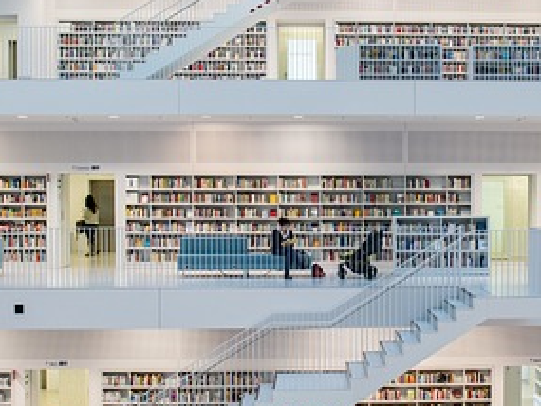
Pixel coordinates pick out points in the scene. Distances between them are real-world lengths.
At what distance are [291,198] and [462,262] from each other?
4.18m

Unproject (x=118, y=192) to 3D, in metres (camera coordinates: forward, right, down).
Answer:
(14.75, -2.42, -0.16)

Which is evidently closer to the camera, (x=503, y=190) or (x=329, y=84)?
(x=329, y=84)

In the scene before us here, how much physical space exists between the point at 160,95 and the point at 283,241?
2.71m

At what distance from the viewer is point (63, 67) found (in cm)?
1522

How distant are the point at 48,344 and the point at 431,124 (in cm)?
673

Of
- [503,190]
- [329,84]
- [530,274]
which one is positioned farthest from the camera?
[503,190]

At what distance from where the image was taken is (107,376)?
45.1ft

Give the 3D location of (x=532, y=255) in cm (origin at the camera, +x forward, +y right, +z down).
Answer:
(1095, 324, 64)

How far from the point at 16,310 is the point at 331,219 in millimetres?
5107

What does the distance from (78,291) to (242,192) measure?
3.72 meters

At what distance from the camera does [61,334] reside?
13.6 m

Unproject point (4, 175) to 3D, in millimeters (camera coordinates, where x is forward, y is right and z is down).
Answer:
(14982, -4253, -436)

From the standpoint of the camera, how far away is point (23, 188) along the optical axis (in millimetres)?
14926

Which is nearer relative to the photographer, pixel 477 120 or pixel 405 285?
pixel 405 285

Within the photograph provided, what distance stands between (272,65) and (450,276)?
565 centimetres

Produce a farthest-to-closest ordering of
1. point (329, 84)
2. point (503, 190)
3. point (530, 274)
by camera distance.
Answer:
point (503, 190), point (329, 84), point (530, 274)

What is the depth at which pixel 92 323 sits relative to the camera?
1187cm

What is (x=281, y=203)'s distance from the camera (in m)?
14.6

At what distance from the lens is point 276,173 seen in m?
14.6

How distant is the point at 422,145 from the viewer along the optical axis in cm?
1450

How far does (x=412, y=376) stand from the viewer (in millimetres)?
13496

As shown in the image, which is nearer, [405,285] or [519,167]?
[405,285]
